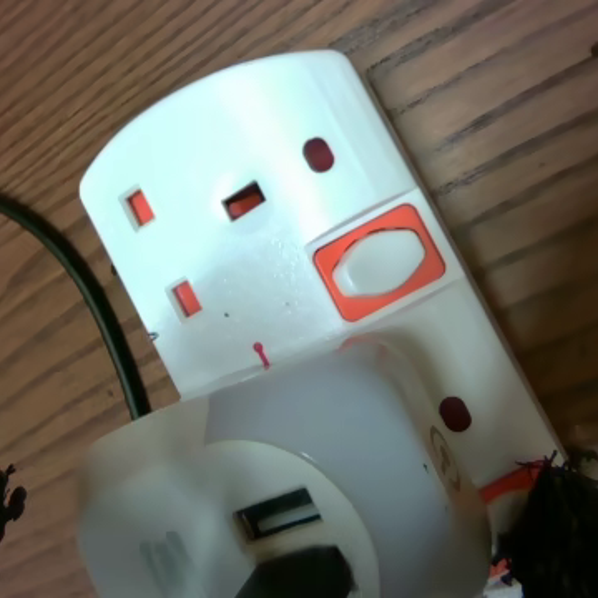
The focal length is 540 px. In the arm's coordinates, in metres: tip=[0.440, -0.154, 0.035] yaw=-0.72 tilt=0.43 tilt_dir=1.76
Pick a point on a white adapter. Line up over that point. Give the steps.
White adapter: at (238, 465)
Going straight down, the gripper lands at: (266, 494)
Gap right in the picture ≈ 0.001 m
Gap up in the picture ≈ 0.013 m
Picture right, in the arm's axes = (cos(yaw), sin(yaw)) = (cos(-0.72), sin(-0.72)) = (0.752, -0.659)
Picture up, in the arm's axes = (-sin(yaw), cos(yaw)) = (0.659, 0.752)
Move = gap right × picture right + gap up × picture up = 0.001 × (0.752, -0.659) + 0.013 × (0.659, 0.752) = (0.009, 0.009) m
Goal = tip + move = (0.440, -0.154) + (0.009, 0.009) = (0.449, -0.145) m
Distance to move = √(0.009² + 0.009²) = 0.013 m
Lined up before the move (within 0.02 m)? 0.013 < 0.02, so yes
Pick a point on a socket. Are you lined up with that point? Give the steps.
Socket: at (289, 216)
Going straight down, the gripper lands at: (266, 494)
Gap right in the picture ≈ -0.003 m
Gap up in the picture ≈ 0.048 m
Picture right, in the arm's axes = (cos(yaw), sin(yaw)) = (cos(-0.72), sin(-0.72)) = (0.752, -0.659)
Picture up, in the arm's axes = (-sin(yaw), cos(yaw)) = (0.659, 0.752)
Move = gap right × picture right + gap up × picture up = -0.003 × (0.752, -0.659) + 0.048 × (0.659, 0.752) = (0.029, 0.038) m
Goal = tip + move = (0.440, -0.154) + (0.029, 0.038) = (0.469, -0.116) m
Distance to move = √(0.029² + 0.038²) = 0.048 m
Lined up (within 0.02 m)? 0.048 ≥ 0.02, so no
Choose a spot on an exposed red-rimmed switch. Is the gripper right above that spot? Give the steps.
Exposed red-rimmed switch: at (377, 264)
Going straight down, the gripper lands at: (266, 494)
Gap right in the picture ≈ 0.015 m
Gap up in the picture ≈ 0.039 m
Picture right, in the arm's axes = (cos(yaw), sin(yaw)) = (cos(-0.72), sin(-0.72)) = (0.752, -0.659)
Picture up, in the arm's axes = (-sin(yaw), cos(yaw)) = (0.659, 0.752)
Move = gap right × picture right + gap up × picture up = 0.015 × (0.752, -0.659) + 0.039 × (0.659, 0.752) = (0.037, 0.019) m
Goal = tip + move = (0.440, -0.154) + (0.037, 0.019) = (0.477, -0.135) m
Distance to move = √(0.037² + 0.019²) = 0.042 m
Lined up (within 0.02 m)? 0.042 ≥ 0.02, so no
